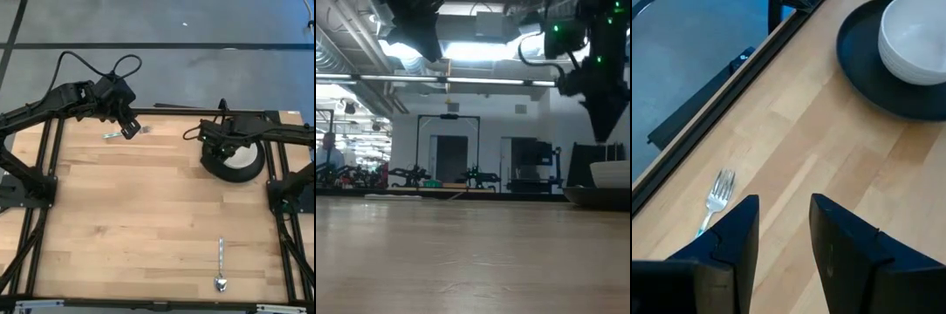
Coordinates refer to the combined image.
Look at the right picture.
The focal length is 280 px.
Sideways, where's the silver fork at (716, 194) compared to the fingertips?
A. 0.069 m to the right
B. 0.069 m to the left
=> B
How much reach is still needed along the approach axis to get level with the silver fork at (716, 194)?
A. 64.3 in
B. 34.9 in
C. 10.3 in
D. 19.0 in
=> C
